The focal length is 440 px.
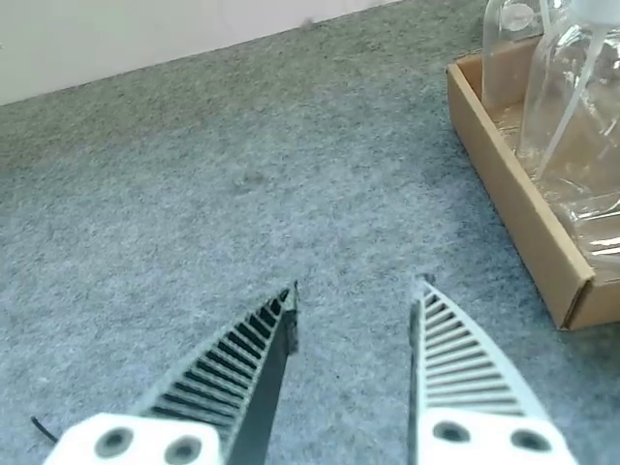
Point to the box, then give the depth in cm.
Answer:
(513, 194), 19.8 cm

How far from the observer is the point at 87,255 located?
0.961ft

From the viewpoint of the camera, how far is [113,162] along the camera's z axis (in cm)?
35.5

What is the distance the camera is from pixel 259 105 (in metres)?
0.353

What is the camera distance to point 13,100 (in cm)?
47.4

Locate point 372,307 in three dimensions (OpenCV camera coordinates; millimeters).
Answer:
(31, 37, 216)

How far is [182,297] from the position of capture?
0.250 metres

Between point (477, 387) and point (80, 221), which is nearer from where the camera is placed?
point (477, 387)

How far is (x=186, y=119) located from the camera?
0.367m

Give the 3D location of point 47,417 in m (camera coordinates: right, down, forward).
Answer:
(-0.134, 0.095, 0.224)

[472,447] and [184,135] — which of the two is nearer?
[472,447]

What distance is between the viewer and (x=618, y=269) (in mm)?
156

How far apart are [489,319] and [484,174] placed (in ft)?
0.266

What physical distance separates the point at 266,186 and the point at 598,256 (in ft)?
0.619

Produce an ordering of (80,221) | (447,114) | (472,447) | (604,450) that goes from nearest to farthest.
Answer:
(472,447), (604,450), (447,114), (80,221)

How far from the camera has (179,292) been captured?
0.253 metres

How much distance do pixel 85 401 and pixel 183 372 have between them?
16.6 centimetres

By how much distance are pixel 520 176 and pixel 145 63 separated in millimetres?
392
